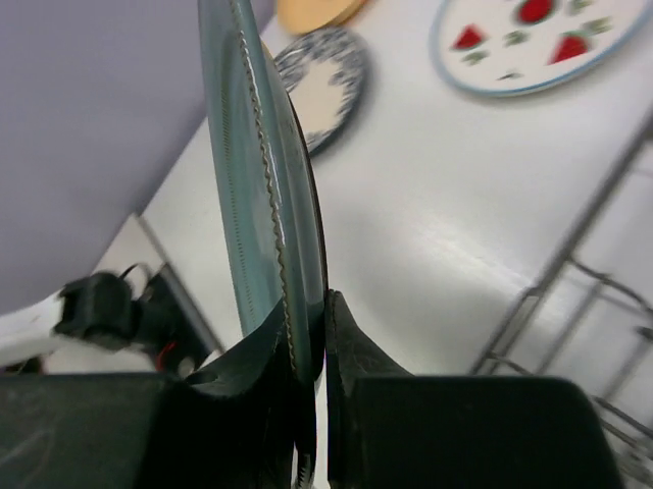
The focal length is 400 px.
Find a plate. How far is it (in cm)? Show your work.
Pixel: (493, 48)
Endpoints: (430, 47), (618, 47)
Size in pixels = 618 - 430 = 188 px
Real size ≈ 19.5 cm
Distance from the camera = focal length * real size / size in pixels = 400 * 19.5 / 188 = 41.5 cm
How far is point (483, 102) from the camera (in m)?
0.409
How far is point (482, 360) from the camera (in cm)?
33.4
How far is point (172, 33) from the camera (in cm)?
65.0
